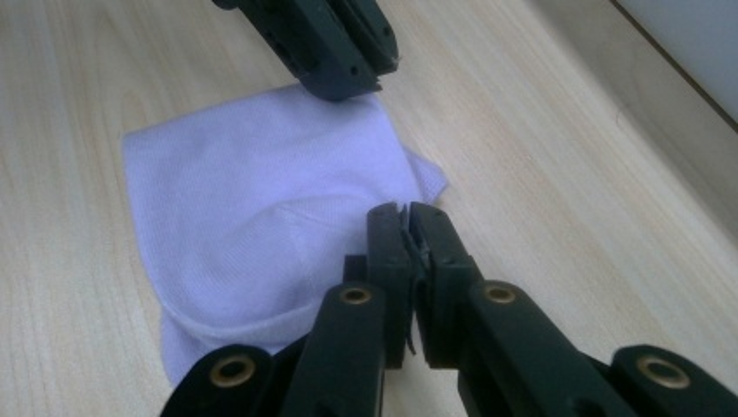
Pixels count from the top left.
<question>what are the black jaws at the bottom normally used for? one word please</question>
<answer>gripping</answer>
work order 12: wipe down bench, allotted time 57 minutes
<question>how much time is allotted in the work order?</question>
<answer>57 minutes</answer>
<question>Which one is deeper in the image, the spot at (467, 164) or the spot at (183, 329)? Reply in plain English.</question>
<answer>The spot at (467, 164), I'd say.</answer>
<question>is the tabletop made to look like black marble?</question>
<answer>no, it's pale wood grain</answer>
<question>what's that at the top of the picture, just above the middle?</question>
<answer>part of another black gripper</answer>
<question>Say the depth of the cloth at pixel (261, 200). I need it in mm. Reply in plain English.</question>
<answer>It's roughly 112 millimetres from the lens.</answer>
